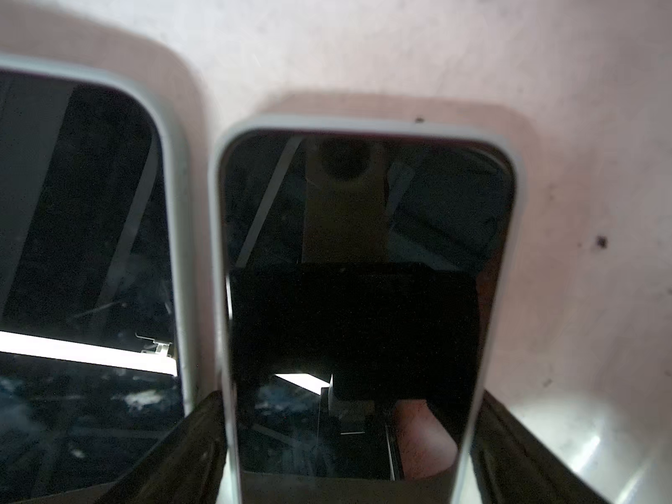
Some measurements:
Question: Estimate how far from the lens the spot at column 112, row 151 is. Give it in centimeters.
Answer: ~7.1 cm

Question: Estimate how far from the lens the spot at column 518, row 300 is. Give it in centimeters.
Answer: ~8.1 cm

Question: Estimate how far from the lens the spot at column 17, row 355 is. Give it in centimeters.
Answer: ~9.1 cm

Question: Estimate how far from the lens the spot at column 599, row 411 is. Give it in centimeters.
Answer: ~9.0 cm

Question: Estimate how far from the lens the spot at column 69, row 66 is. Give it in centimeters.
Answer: ~6.6 cm

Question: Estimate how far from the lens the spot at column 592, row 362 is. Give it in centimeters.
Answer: ~8.5 cm

